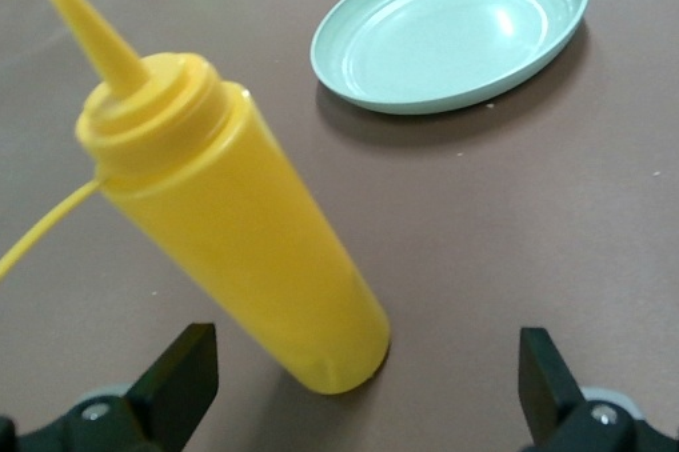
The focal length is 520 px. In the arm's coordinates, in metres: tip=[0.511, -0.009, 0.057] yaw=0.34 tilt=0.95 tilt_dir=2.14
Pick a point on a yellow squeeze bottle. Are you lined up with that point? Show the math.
Yellow squeeze bottle: pixel (230, 215)
Spot straight below the gripper: (425, 403)
Offset right in the picture ≈ -0.020 m
Offset up in the picture ≈ 0.012 m
Picture right, in the arm's axes = (cos(yaw), sin(yaw)) = (cos(0.34), sin(0.34)) = (0.943, 0.333)
Picture up, in the arm's axes = (-sin(yaw), cos(yaw)) = (-0.333, 0.943)
Move = offset right * picture right + offset up * picture up = -0.020 * (0.943, 0.333) + 0.012 * (-0.333, 0.943) = (-0.023, 0.005) m
Goal = tip + move = (0.511, -0.009) + (-0.023, 0.005) = (0.488, -0.004) m
Length of the move = sqrt((-0.023)^2 + 0.005^2) = 0.024 m
Lined up (within 0.02 m)? 0.024 >= 0.02, so no
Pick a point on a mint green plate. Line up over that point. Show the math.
Mint green plate: pixel (451, 28)
Spot straight below the gripper: (425, 403)
Offset right in the picture ≈ 0.032 m
Offset up in the picture ≈ 0.259 m
Picture right, in the arm's axes = (cos(yaw), sin(yaw)) = (cos(0.34), sin(0.34)) = (0.943, 0.333)
Picture up, in the arm's axes = (-sin(yaw), cos(yaw)) = (-0.333, 0.943)
Move = offset right * picture right + offset up * picture up = 0.032 * (0.943, 0.333) + 0.259 * (-0.333, 0.943) = (-0.056, 0.255) m
Goal = tip + move = (0.511, -0.009) + (-0.056, 0.255) = (0.455, 0.246) m
Length of the move = sqrt((-0.056)^2 + 0.255^2) = 0.261 m
Lined up before moving (within 0.02 m)? 0.261 >= 0.02, so no
